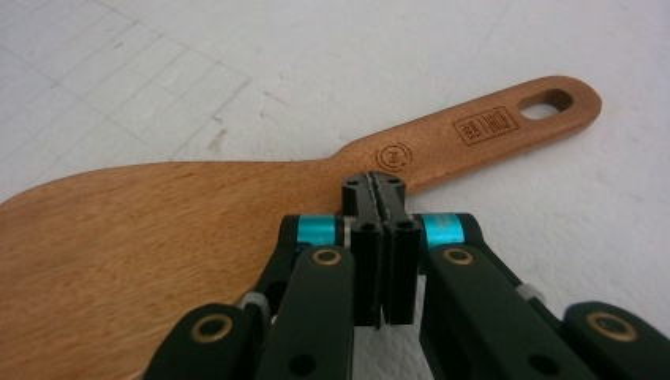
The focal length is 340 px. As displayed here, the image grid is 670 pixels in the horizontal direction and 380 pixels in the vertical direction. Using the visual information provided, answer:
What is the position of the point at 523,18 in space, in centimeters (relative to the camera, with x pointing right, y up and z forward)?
(8.5, 7.7, 15.4)

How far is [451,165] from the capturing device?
0.115 metres

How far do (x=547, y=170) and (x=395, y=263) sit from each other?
7.8 cm

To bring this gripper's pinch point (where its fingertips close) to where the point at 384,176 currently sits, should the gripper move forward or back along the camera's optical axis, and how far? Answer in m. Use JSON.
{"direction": "back", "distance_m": 0.018}

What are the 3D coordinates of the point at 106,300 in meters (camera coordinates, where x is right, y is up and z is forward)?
(-0.059, -0.029, 0.089)

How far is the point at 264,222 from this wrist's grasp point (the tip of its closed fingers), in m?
0.033

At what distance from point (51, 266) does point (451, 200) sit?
120 millimetres

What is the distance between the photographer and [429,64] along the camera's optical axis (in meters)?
0.145

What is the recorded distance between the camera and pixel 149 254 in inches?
3.68

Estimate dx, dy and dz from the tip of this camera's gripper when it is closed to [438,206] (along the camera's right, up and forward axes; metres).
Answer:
(0.026, 0.001, 0.003)

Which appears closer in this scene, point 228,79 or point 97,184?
point 97,184

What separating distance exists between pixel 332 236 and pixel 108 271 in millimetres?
63

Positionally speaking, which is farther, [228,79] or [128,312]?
[228,79]

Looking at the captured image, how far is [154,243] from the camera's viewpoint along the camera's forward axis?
0.095m

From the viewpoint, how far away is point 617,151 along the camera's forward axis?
120 mm

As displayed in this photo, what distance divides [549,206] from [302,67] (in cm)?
10.9

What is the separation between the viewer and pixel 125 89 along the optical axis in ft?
0.493

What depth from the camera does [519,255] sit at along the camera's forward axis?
0.105 m

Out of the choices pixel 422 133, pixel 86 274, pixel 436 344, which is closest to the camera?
pixel 436 344

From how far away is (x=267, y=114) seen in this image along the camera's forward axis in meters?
0.138

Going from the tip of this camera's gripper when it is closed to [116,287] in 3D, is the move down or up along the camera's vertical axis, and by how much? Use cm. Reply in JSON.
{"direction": "down", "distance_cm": 1.9}

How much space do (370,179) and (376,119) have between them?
0.047m

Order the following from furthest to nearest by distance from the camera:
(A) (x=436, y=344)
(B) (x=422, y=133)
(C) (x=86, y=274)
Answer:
(B) (x=422, y=133), (C) (x=86, y=274), (A) (x=436, y=344)

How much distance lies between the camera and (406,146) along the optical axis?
0.353 feet

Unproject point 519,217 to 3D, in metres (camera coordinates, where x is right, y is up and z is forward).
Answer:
(0.060, -0.009, 0.111)

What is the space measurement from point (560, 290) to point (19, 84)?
0.231 meters
